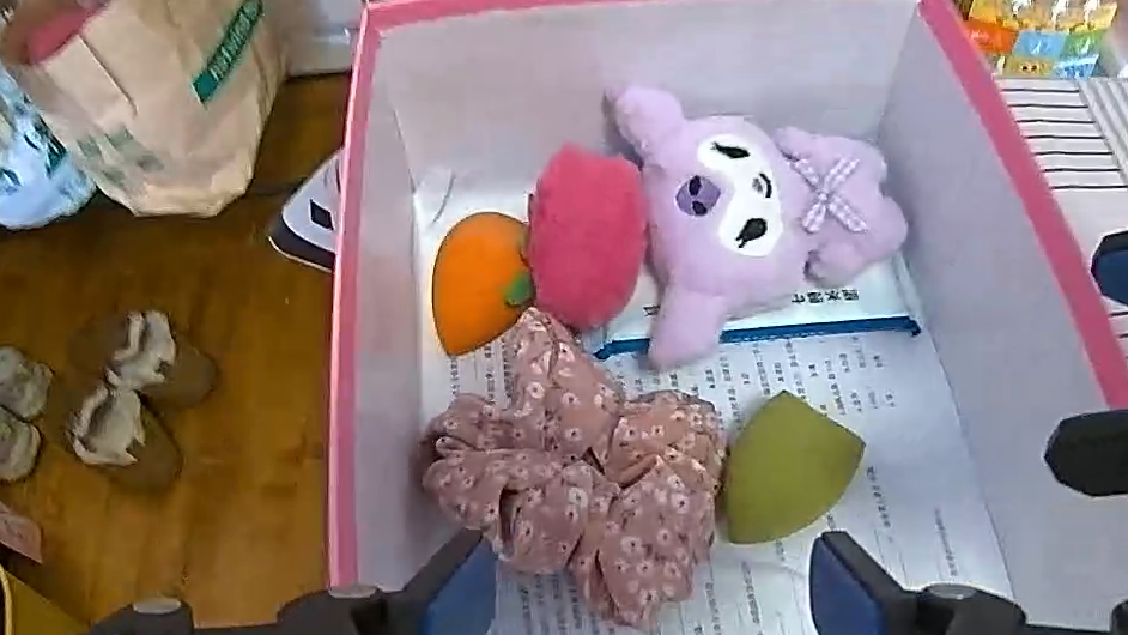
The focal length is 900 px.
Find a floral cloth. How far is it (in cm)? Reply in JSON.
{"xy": [588, 482], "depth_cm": 25.9}
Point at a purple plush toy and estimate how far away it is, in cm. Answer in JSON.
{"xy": [741, 217], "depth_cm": 30.8}
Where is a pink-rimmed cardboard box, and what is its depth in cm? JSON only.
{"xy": [474, 82], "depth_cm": 31.3}
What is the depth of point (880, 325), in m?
0.337
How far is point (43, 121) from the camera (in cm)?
87.5
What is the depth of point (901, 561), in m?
0.295
